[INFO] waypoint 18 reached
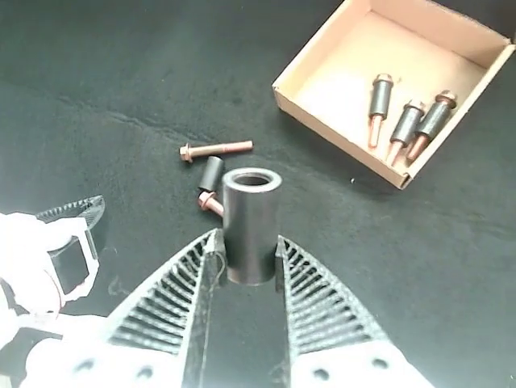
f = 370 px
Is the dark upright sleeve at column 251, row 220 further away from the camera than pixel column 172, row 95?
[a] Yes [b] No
b

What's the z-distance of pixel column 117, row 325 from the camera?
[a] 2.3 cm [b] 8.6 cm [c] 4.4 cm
b

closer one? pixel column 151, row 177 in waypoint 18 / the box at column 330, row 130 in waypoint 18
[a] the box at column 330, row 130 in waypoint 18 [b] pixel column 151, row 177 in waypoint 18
a

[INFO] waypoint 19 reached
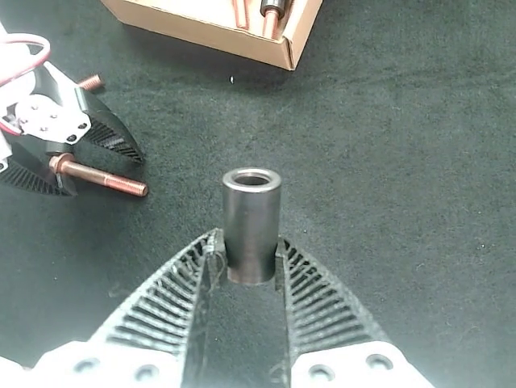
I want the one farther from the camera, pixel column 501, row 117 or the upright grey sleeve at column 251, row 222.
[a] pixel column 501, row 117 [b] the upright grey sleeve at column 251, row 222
a

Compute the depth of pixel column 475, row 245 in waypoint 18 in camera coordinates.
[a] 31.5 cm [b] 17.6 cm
a

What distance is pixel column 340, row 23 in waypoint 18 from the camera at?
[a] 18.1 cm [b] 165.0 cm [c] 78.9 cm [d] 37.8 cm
d

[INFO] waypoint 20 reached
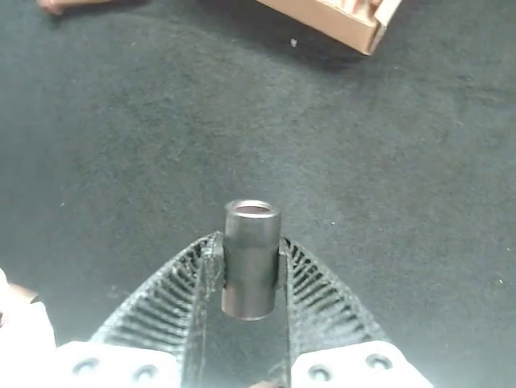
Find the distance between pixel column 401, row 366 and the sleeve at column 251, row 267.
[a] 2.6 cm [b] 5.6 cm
b

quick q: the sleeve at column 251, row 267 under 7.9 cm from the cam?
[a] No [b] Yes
a

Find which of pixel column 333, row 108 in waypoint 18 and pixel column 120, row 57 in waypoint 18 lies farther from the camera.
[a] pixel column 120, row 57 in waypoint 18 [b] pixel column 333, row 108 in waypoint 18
a

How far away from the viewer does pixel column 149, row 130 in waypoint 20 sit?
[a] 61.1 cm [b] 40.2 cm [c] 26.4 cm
c

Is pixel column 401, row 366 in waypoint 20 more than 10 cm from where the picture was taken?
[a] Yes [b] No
b

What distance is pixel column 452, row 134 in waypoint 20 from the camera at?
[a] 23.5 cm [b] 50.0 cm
a

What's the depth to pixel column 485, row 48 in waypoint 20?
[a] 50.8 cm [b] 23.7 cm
b

